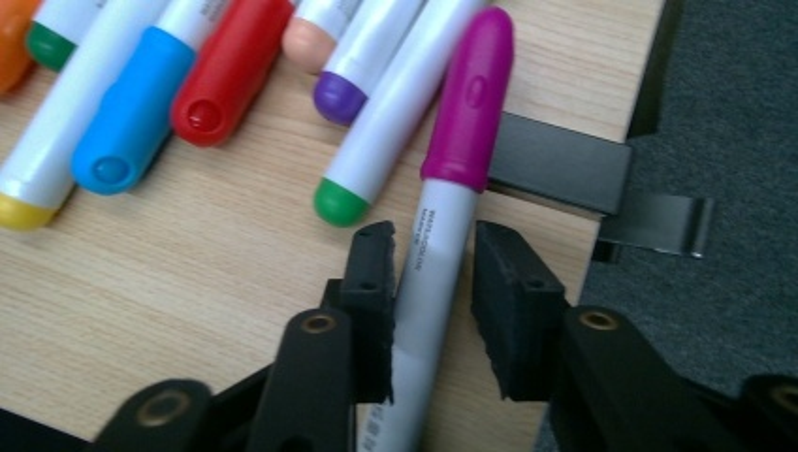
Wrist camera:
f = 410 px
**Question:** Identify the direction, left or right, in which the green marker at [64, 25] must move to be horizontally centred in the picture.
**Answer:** right

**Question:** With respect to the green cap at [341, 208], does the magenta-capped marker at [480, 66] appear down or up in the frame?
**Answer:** up

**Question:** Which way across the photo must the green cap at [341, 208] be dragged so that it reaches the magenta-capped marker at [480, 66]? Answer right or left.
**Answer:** right

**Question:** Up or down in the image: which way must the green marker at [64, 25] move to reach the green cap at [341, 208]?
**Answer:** down

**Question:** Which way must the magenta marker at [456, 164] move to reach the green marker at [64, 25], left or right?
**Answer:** left

